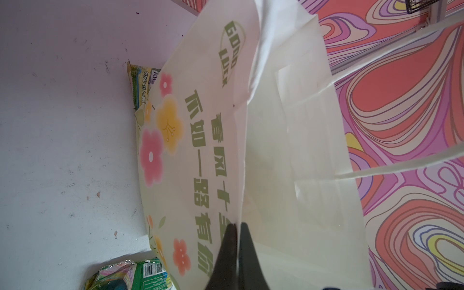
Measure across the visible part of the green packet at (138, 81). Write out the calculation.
Actual size ~ 6.3 cm
Endpoints: (133, 102), (143, 67)
Size in the image = sqrt((143 - 133)**2 + (102 - 67)**2) = 36 px
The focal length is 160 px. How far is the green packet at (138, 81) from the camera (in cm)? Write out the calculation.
Distance = focal length * actual size / size in the image = 160 * 6.3 / 36 = 28.0 cm
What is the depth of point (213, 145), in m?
0.104
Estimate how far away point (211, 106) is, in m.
0.106
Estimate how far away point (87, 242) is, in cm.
23.1
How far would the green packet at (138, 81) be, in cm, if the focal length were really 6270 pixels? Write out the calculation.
Distance = focal length * actual size / size in the image = 6270 * 6.3 / 36 = 1097.2 cm
